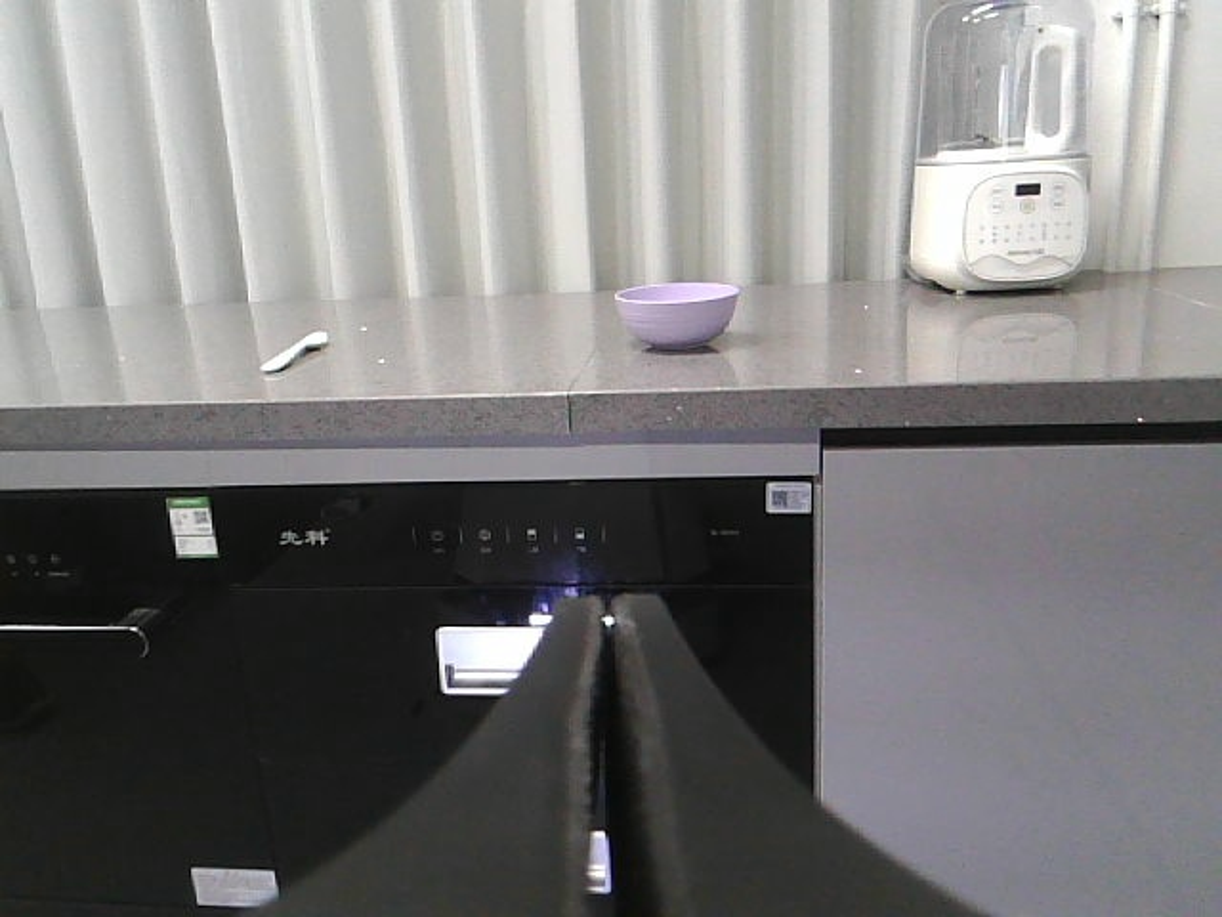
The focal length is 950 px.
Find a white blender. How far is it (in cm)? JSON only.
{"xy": [1001, 142], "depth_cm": 123.1}
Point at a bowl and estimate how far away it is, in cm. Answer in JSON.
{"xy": [674, 316], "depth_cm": 96.3}
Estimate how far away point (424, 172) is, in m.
1.467
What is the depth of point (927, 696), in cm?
91.3
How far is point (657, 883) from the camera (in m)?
0.063
